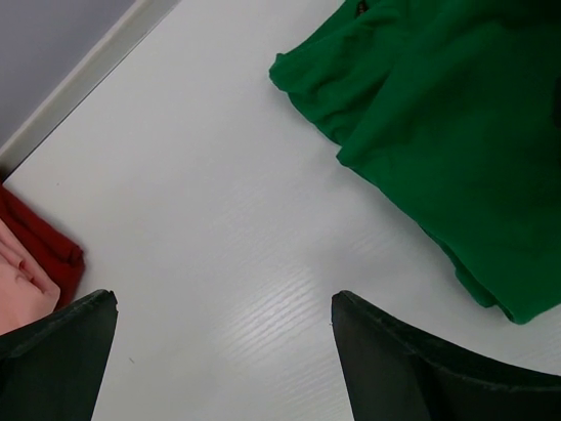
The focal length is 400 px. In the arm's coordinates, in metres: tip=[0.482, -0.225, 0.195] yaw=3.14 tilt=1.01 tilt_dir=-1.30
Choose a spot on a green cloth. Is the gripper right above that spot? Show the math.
Green cloth: pixel (432, 91)
Going straight down, the gripper lands at: (317, 284)
Offset right in the image ~ 0.084 m
Offset up in the image ~ 0.121 m
Image right, in the arm's axes = (cos(yaw), sin(yaw)) = (cos(3.14), sin(3.14)) = (-1.000, 0.002)
Image up, in the arm's axes = (-sin(yaw), cos(yaw)) = (-0.002, -1.000)
Move = offset right * image right + offset up * image up = 0.084 * (-1.000, 0.002) + 0.121 * (-0.002, -1.000) = (-0.084, -0.121) m
New position = tip + move = (0.482, -0.225) + (-0.084, -0.121) = (0.398, -0.346) m
Distance to move = sqrt((-0.084)**2 + (-0.121)**2) = 0.147 m
Lined up (within 0.02 m)? 0.147 >= 0.02, so no
